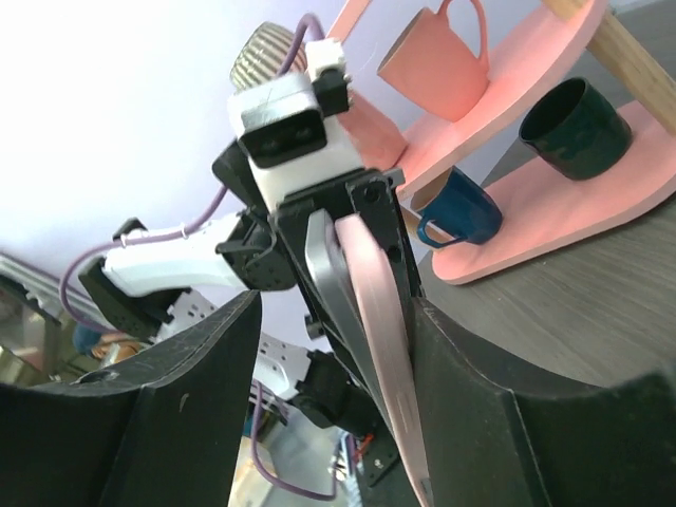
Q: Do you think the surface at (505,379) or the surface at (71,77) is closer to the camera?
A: The surface at (505,379).
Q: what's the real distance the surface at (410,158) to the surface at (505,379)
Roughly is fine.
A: 0.50 m.
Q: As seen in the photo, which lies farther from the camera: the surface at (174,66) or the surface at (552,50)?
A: The surface at (174,66).
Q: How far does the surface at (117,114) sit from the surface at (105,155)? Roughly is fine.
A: 0.08 m.
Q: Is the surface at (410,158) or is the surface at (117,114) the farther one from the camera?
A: The surface at (117,114).
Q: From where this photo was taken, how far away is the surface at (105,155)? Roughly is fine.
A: 0.73 m.
